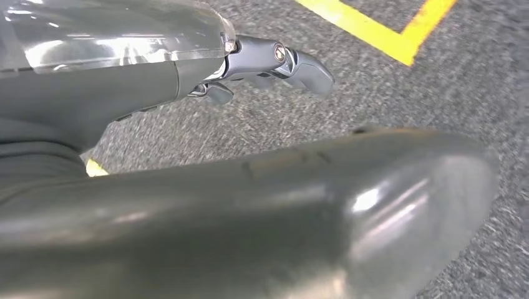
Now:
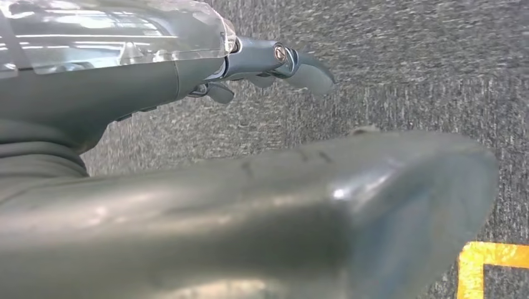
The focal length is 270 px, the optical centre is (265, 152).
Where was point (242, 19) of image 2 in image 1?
out of view
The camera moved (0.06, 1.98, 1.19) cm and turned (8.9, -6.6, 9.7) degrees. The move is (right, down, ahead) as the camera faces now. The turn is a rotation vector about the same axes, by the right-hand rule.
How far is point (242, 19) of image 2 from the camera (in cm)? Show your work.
Match in image 1: out of view, so can't triangulate
Estimated depth ≈ 50.1 cm
